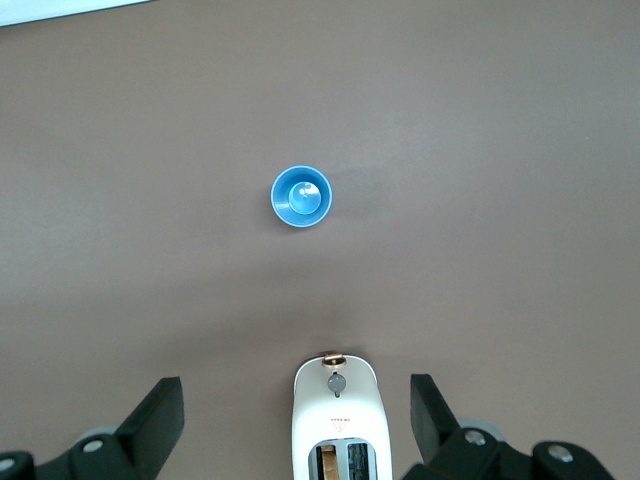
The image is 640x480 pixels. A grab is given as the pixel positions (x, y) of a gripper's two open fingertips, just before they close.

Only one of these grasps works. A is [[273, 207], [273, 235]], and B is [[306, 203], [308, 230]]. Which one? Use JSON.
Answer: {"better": "B", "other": "finger_hits_object"}

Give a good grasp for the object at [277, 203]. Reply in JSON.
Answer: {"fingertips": [[316, 227], [322, 169]]}

